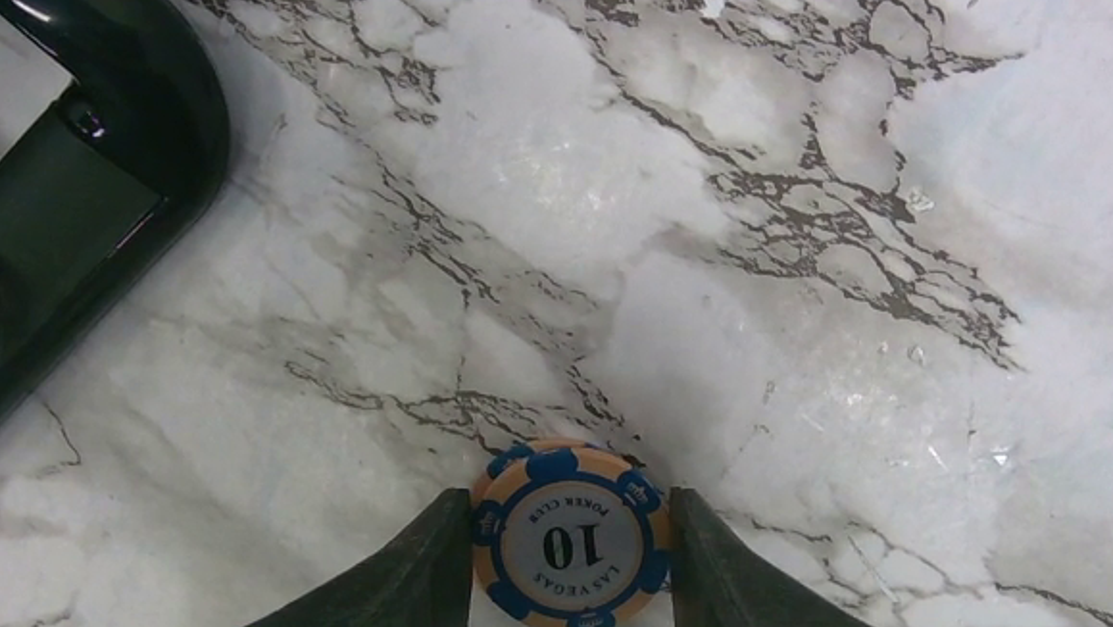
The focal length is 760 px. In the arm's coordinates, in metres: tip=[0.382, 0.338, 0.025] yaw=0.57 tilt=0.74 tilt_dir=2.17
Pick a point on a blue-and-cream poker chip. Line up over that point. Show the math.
Blue-and-cream poker chip: at (571, 539)
Spot straight below the gripper: (574, 505)
Offset right in the image ≈ 0.000 m
Offset up in the image ≈ -0.006 m
Image right, in the arm's axes = (cos(yaw), sin(yaw)) = (cos(0.57), sin(0.57)) = (0.842, 0.540)
Image up, in the arm's axes = (-sin(yaw), cos(yaw)) = (-0.540, 0.842)
Move = offset right × image right + offset up × image up = 0.000 × (0.842, 0.540) + (-0.006) × (-0.540, 0.842) = (0.003, -0.005) m
New position = tip + move = (0.382, 0.338) + (0.003, -0.005) = (0.385, 0.333) m
Length of the move = √(0.003² + (-0.005)²) = 0.006 m
Already lined up (within 0.02 m)? 0.006 < 0.02, so yes
